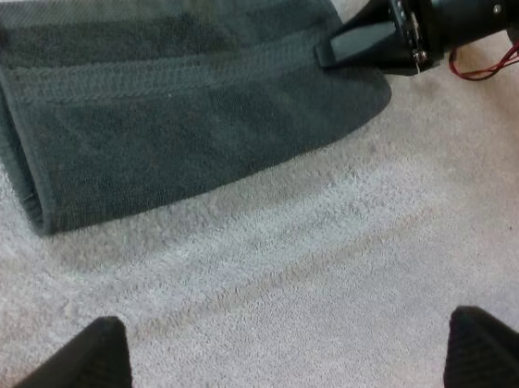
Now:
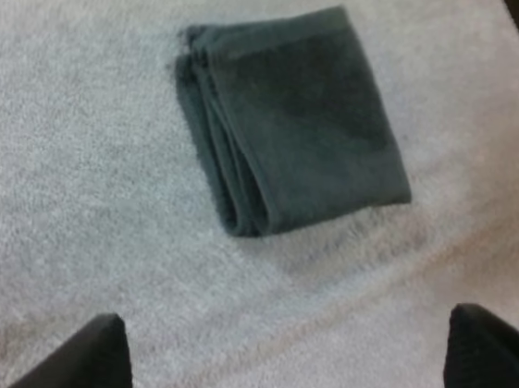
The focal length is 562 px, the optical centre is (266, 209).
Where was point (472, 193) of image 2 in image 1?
[448, 161]
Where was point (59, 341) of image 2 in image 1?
[48, 275]
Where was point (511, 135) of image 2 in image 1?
[488, 109]
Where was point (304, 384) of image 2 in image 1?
[281, 327]
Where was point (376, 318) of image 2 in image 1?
[352, 271]
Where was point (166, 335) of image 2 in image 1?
[148, 276]
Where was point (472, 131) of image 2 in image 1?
[448, 105]
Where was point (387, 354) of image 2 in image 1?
[362, 304]
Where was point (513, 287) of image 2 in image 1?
[490, 250]
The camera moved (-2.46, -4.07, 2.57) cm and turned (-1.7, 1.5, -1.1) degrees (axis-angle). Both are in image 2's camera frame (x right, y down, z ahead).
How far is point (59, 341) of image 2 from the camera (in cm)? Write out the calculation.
Match in image 1: (48, 275)
Lens distortion: small
Corrected for the turn = (48, 275) rotated by (1.7, -1.5, 1.1) degrees = (30, 254)
Shift in y = 254 - 341 = -87 px
Pixels from centre = 254 - 209 = 45 px
Depth = (focal length · move down - pixels from centre · move ahead) / shift = (562 · (-4.07) - 45 · 2.57) / (-87) = (-2287.34 - 115.65) / (-87) = -2402.99 / (-87) = 27.6 cm
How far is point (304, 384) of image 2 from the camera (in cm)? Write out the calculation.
Match in image 1: (281, 327)
Lens distortion: small
Corrected for the turn = (281, 327) rotated by (1.7, -1.5, 1.1) degrees = (264, 310)
Shift in y = 310 - 384 = -74 px
Pixels from centre = 310 - 209 = 101 px
Depth = (focal length · move down - pixels from centre · move ahead) / shift = (562 · (-4.07) - 101 · 2.57) / (-74) = (-2287.34 - 259.57) / (-74) = -2546.91 / (-74) = 34.4 cm
